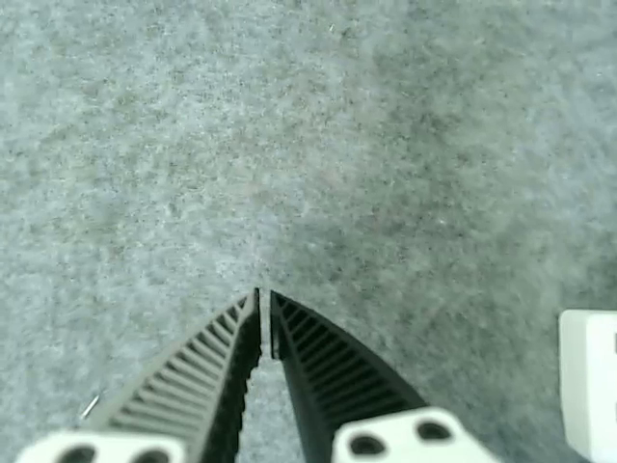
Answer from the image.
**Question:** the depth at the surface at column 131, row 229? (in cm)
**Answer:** 16.9 cm.

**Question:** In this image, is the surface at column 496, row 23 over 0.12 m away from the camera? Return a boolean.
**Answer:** True

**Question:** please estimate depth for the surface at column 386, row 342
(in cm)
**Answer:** 16.1 cm.

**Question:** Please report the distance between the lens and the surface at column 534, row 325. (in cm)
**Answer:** 16.1 cm.

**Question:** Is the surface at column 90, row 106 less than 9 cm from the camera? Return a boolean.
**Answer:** False

